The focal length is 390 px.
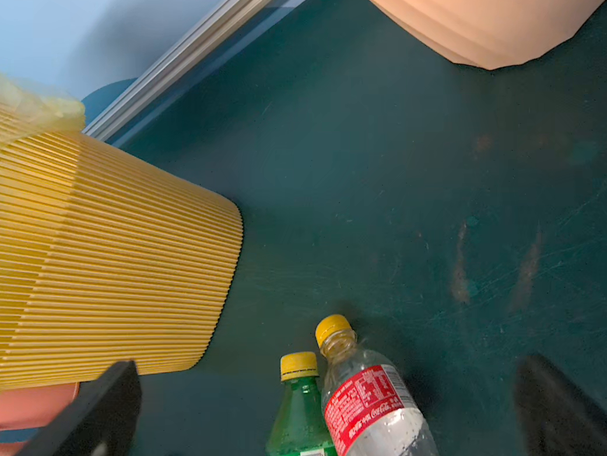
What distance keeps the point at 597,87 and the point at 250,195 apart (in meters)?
0.365

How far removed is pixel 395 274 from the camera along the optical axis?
1.113 ft

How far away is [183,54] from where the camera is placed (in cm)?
53.6

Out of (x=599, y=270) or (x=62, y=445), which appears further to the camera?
(x=599, y=270)

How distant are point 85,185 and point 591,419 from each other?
36.7 cm

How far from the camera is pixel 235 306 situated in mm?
470

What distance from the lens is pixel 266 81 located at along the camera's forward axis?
0.531m

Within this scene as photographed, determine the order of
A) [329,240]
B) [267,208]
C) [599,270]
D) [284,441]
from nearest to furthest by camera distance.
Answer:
[599,270] < [284,441] < [329,240] < [267,208]

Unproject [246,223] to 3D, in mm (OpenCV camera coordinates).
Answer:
(-68, -9, 489)

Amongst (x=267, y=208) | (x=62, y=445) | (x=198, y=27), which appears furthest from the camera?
(x=198, y=27)

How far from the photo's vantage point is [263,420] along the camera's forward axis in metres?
0.408

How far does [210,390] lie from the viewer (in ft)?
1.539

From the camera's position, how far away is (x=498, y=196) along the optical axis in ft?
0.954

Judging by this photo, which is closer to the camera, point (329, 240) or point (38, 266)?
point (38, 266)

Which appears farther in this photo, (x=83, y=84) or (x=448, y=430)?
(x=83, y=84)

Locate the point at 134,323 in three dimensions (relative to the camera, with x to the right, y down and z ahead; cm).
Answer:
(-16.2, 8.2, 40.8)

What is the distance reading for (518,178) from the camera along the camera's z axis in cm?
28.2

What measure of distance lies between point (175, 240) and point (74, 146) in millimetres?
126

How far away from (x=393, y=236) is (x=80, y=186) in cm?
27.2

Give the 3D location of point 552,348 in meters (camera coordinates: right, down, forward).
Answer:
(0.154, 0.067, 0.255)

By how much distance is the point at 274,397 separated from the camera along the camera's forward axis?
405mm

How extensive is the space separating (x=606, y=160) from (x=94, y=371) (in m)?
0.460

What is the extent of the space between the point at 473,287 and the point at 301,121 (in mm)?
265
